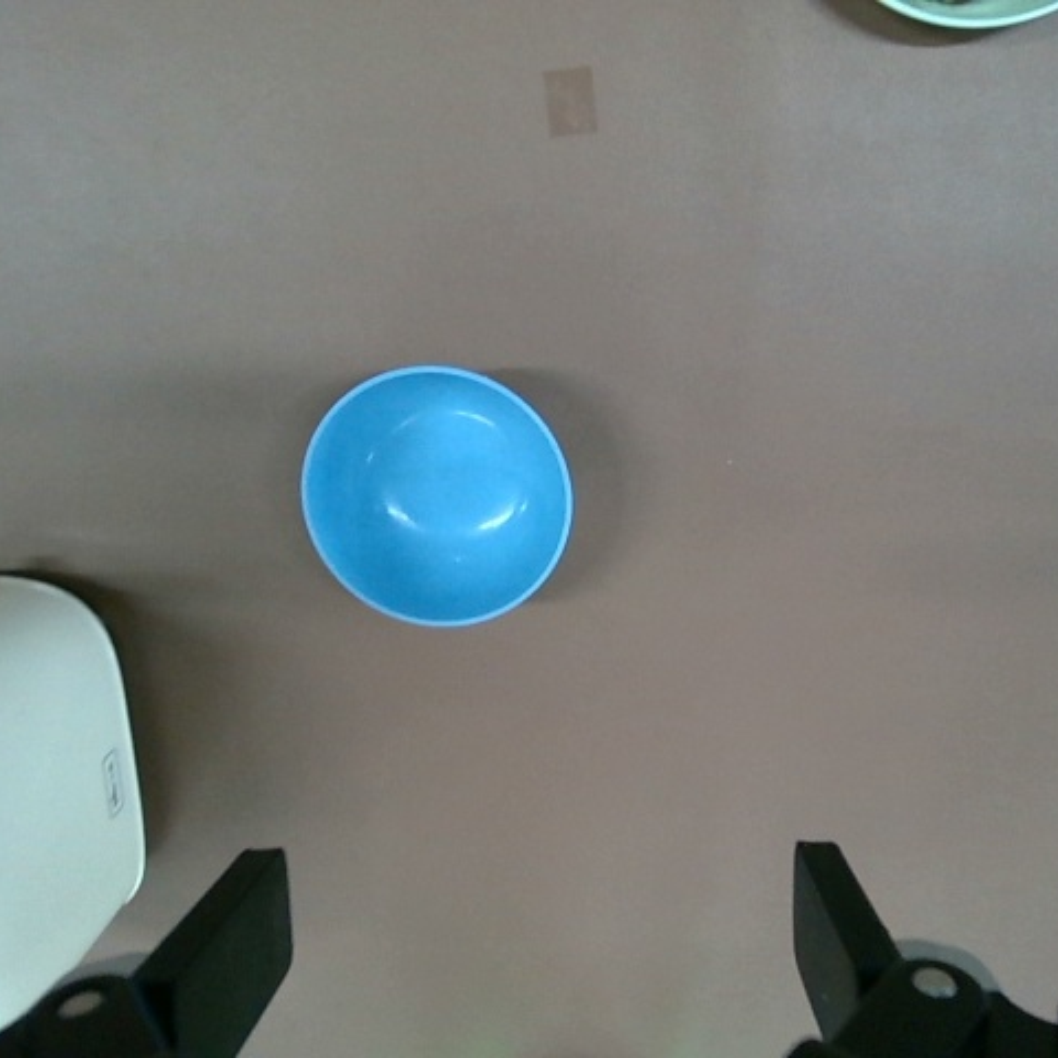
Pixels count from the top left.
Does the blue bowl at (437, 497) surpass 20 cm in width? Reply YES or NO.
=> NO
